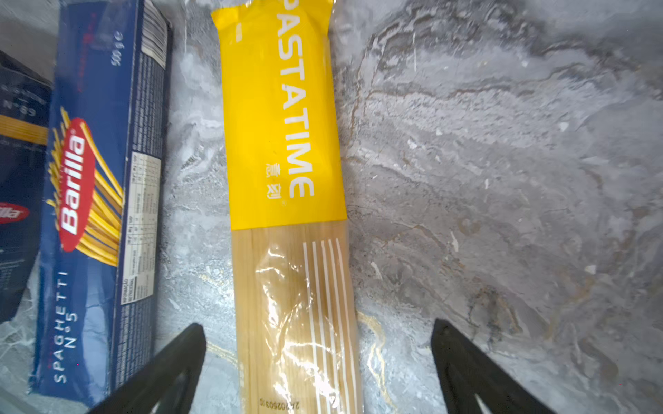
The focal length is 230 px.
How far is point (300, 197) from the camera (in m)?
0.145
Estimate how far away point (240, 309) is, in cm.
14.8
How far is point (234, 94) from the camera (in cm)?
15.5
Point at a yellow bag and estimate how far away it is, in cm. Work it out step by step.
Pixel: (298, 351)
Edge pixels: (230, 212), (344, 203)
Apparent size = √((344 - 230)² + (212 - 203)²) = 114 px
Physical size ≈ 7.4 cm
Distance from the camera = focal length × physical size / apparent size = 230 × 7.4 / 114 = 14.9 cm
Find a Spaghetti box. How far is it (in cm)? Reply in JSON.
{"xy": [107, 122], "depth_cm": 15.6}
